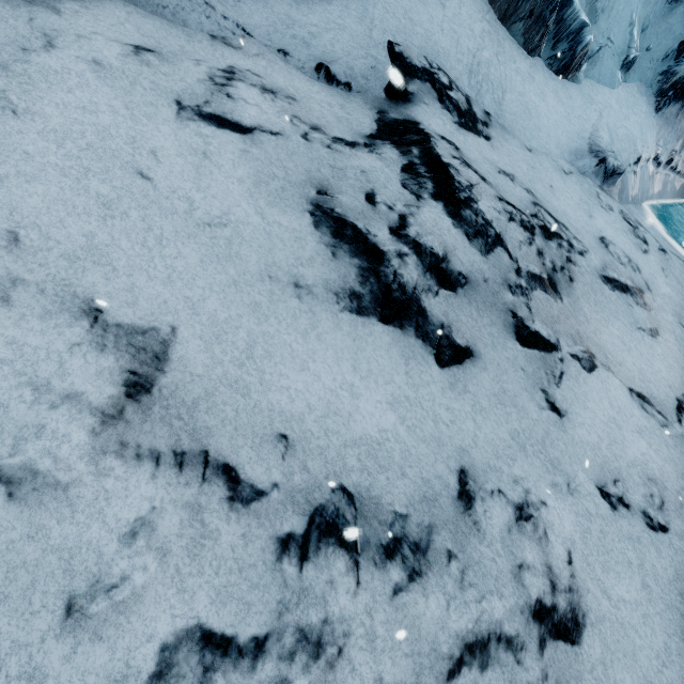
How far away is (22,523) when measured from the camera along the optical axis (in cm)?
201

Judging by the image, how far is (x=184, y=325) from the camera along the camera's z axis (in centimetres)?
308

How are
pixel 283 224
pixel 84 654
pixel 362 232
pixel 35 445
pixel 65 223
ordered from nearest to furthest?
1. pixel 84 654
2. pixel 35 445
3. pixel 65 223
4. pixel 283 224
5. pixel 362 232

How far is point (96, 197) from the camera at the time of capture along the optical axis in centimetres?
334

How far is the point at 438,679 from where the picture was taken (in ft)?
8.03

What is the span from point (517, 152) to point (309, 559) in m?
9.16

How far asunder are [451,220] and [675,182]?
15.3 metres

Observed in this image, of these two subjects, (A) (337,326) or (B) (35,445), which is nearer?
(B) (35,445)

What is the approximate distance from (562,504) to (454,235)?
141 inches

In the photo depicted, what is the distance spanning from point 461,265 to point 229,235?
120 inches

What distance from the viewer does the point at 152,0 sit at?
5.18 metres

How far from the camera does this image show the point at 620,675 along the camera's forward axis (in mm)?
3143

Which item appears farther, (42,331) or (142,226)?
(142,226)

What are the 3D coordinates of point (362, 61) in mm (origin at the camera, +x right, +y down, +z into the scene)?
(397, -5342, 6512)

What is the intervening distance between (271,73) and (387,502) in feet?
21.4

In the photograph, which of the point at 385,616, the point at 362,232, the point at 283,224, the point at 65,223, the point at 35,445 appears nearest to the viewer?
the point at 35,445

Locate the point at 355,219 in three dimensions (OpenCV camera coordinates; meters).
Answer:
(0.17, -1.59, 4.43)

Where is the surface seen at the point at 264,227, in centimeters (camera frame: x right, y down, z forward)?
(-90, -134, 398)

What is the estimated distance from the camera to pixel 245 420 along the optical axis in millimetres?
2881

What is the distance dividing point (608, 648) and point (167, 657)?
3.86 metres

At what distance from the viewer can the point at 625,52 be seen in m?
10.5

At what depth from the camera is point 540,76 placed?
9.09 meters
